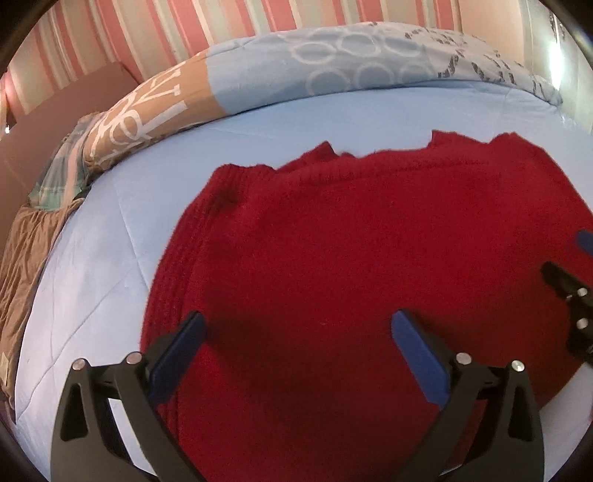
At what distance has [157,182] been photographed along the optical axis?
0.338m

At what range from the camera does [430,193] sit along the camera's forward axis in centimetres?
14.8

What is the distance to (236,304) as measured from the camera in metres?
0.126

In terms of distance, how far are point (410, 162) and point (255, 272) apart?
155 mm

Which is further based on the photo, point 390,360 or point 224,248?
point 224,248

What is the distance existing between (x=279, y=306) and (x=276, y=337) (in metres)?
0.018

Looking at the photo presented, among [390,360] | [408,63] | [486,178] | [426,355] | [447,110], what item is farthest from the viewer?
[408,63]

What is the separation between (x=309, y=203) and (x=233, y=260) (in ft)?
0.226

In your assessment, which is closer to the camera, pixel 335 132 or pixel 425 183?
pixel 425 183

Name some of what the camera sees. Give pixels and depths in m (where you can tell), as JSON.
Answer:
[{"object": "brown blanket", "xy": [26, 252]}, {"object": "folded red knit sweater", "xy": [352, 252], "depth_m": 0.135}, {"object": "light blue bed sheet", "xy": [103, 267], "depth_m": 0.235}, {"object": "rolled patterned duvet", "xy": [333, 70], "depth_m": 0.361}]

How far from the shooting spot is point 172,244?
0.157m

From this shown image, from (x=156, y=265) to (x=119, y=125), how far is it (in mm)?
541

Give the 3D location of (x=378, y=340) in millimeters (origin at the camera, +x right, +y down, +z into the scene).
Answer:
(42, 50, 104)

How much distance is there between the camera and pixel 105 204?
37.0 centimetres

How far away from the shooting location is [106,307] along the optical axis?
18.9cm

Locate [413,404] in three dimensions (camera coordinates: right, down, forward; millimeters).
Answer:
(57, 79, 81)

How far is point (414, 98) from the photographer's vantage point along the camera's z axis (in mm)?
328

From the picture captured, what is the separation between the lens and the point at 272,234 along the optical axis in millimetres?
157
